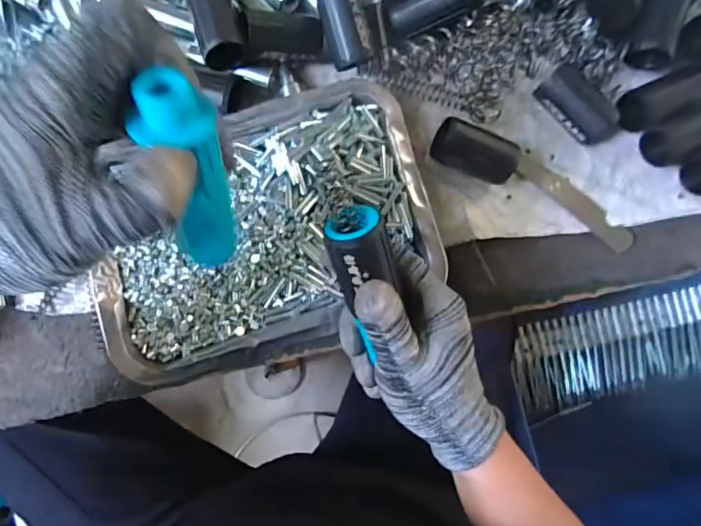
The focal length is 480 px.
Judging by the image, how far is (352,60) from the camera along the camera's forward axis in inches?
14.75

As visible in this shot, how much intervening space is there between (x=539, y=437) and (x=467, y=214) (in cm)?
43.3

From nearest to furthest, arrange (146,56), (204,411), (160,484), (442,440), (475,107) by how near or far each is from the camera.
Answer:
(146,56) → (442,440) → (475,107) → (160,484) → (204,411)

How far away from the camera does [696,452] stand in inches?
25.90

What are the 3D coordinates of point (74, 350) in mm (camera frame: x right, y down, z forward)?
(-216, 68, 350)

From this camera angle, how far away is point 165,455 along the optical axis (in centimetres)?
46.5

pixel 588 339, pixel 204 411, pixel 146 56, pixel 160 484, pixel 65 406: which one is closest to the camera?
pixel 146 56

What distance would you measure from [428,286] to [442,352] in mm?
39

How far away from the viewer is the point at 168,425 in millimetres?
477

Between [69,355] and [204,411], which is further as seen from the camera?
[204,411]

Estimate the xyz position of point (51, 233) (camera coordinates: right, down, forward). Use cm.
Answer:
(-10.5, -1.0, 15.9)

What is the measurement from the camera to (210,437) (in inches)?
34.58

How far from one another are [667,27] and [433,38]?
17.2cm

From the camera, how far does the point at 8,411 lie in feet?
1.112

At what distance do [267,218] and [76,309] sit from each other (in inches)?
6.54

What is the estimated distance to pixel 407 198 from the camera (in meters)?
0.371

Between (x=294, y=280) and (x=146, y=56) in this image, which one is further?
(x=294, y=280)

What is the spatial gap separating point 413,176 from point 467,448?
0.199m

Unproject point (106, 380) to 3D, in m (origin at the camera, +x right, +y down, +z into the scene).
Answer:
(-0.190, 0.091, 0.349)

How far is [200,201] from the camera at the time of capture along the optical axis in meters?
0.190

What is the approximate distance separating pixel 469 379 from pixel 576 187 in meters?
0.219

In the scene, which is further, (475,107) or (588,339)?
(588,339)

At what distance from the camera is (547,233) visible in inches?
16.10
